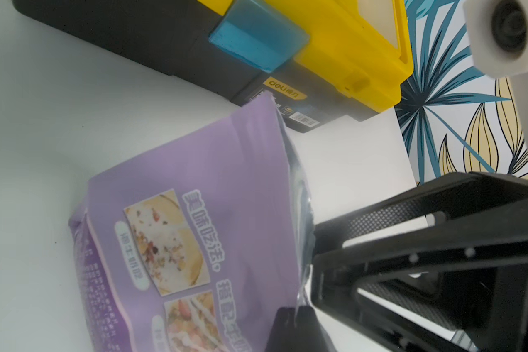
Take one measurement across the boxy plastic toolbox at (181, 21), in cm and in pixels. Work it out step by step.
Physical size ≈ 35.7 cm
Opposite edges: (40, 21), (405, 21)
Apparent size = 405 - 40 = 365 px
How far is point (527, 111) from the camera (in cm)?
11.2
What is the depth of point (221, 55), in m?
0.266
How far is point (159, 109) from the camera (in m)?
0.295
